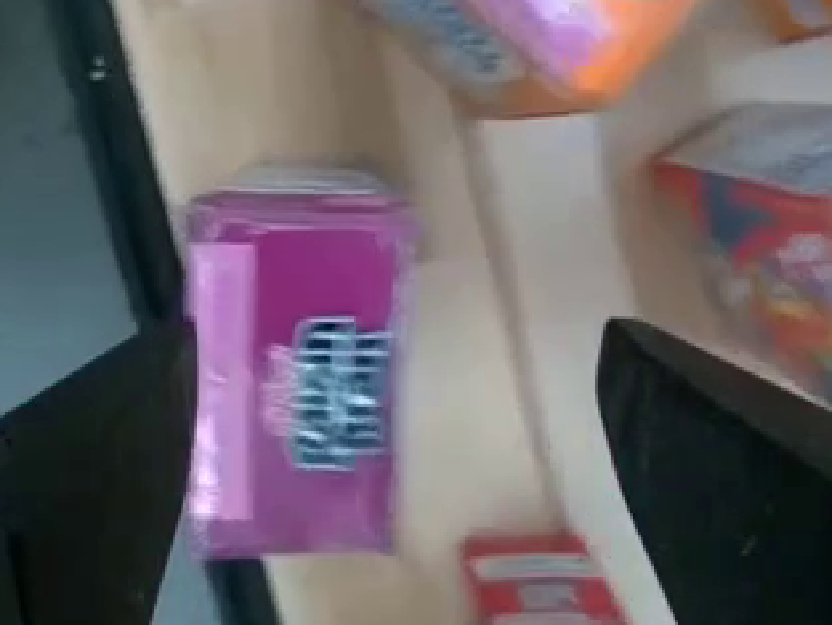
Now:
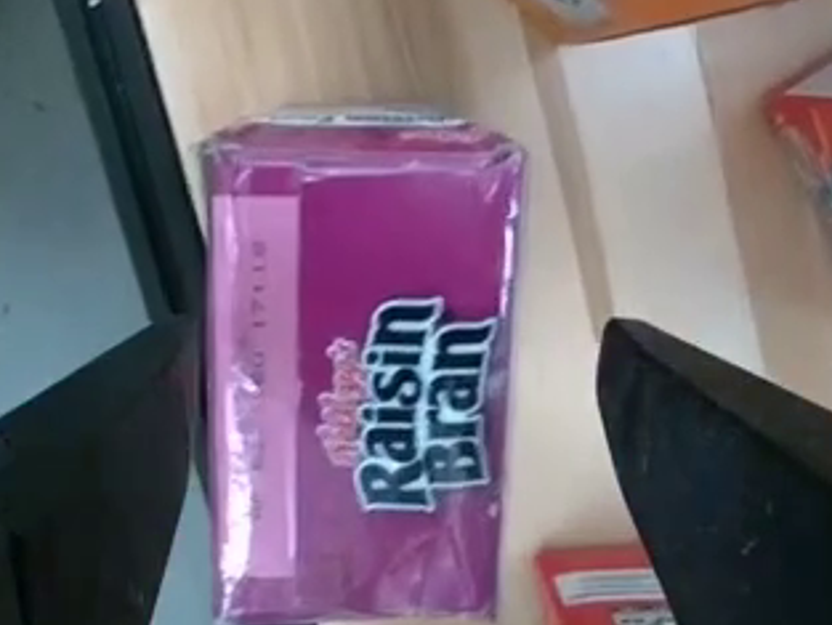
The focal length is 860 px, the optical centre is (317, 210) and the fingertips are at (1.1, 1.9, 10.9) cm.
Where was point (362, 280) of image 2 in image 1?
[296, 303]
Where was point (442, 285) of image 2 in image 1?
[354, 308]
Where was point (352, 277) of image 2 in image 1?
[289, 302]
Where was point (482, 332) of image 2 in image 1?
[382, 341]
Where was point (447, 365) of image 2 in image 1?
[356, 365]
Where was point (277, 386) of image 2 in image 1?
[234, 379]
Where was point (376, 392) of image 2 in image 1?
[304, 383]
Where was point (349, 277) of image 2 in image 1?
[287, 302]
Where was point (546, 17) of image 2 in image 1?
[465, 97]
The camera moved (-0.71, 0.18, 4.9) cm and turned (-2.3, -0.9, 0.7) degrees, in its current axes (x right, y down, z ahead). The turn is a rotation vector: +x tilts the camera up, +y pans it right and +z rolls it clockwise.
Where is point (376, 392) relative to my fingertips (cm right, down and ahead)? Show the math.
In image 1: (304, 383)
Lens distortion: small
With the camera's turn undone = (304, 383) rotated by (2.3, 0.9, -0.7) degrees = (319, 347)
Disparity in x = 319 − 376 = -57 px
Pixels from centre = 319 − 317 = 2 px
Depth = (focal length × move right − pixels from centre × move ahead) ÷ disparity = (860 × (-0.71) − 2 × 4.9) ÷ (-57) = (-610.6 − 9.8) ÷ (-57) = -620.4 ÷ (-57) = 10.9 cm
Right of the camera = (x − centre x) × depth ÷ focal length = (376 − 317) × 10.9 ÷ 860 = 0.7 cm
Down from the camera = (y − centre y) × depth ÷ focal length = (392 − 210) × 10.9 ÷ 860 = 2.3 cm
Offset = (right, down, depth) − fingertips = (0.7, 2.3, 10.9) − (1.1, 1.9, 10.9) = (-0.4, 0.4, 0.0) cm
Between the fingers? yes
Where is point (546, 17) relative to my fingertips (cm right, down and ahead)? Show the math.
In image 1: (465, 97)
Lens distortion: small
With the camera's turn undone = (465, 97) rotated by (2.3, 0.9, -0.7) degrees = (478, 59)
Disparity in x = 478 − 546 = -68 px
Pixels from centre = 478 − 317 = 161 px
Depth = (focal length × move right − pixels from centre × move ahead) ÷ disparity = (860 × (-0.71) − 161 × 4.9) ÷ (-68) = (-610.6 − 788.9) ÷ (-68) = -1399.5 ÷ (-68) = 20.6 cm
Right of the camera = (x − centre x) × depth ÷ focal length = (546 − 317) × 20.6 ÷ 860 = 5.5 cm
Down from the camera = (y − centre y) × depth ÷ focal length = (17 − 210) × 20.6 ÷ 860 = -4.6 cm
Offset = (right, down, depth) − fingertips = (5.5, -4.6, 20.6) − (1.1, 1.9, 10.9) = (4.4, -6.5, 9.7) cm
Between the fingers? no
